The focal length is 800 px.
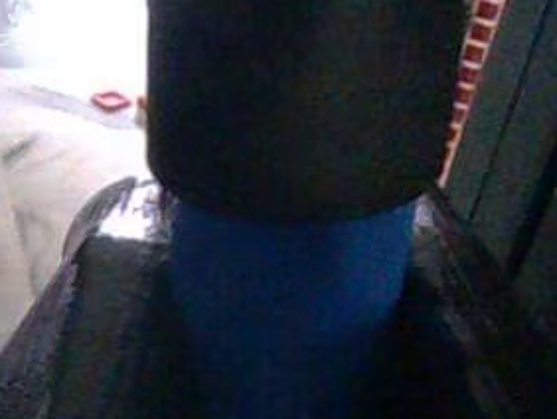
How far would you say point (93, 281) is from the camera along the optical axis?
0.069 metres

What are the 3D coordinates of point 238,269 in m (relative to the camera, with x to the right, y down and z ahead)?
(-0.003, 0.005, 0.064)

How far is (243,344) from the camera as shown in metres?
0.067

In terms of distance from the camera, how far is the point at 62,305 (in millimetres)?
69

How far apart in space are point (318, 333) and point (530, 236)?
0.770 meters

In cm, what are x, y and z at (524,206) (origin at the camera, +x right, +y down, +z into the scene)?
(22.3, -0.4, 77.5)

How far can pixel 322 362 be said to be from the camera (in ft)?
0.224

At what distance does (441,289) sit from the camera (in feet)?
0.233

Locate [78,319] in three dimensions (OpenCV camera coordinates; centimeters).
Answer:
(-1.6, 0.9, 6.5)

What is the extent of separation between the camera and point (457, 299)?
7.0 cm

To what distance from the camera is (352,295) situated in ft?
0.215

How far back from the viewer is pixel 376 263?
0.065 metres

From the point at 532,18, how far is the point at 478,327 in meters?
0.631

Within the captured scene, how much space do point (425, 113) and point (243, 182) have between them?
1.5 centimetres

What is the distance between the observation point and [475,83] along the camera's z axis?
0.682m
